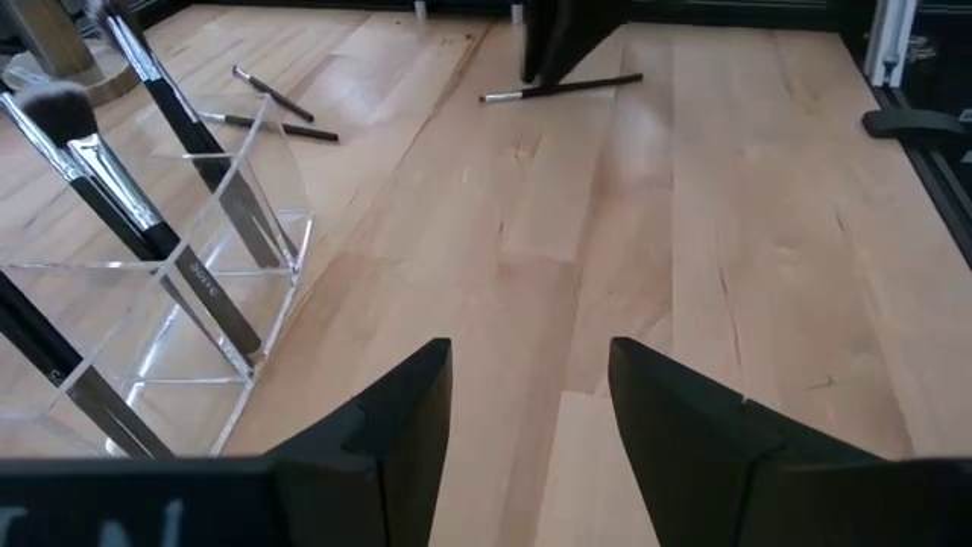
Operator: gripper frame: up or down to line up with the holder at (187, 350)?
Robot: down
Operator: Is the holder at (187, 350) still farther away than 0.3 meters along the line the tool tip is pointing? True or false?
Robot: false
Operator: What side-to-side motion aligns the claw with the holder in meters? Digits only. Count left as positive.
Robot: 0.160
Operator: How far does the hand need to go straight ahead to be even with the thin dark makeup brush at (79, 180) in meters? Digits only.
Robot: 0.108
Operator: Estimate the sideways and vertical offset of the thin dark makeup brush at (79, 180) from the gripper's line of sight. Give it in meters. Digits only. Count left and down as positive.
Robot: 0.182, -0.024
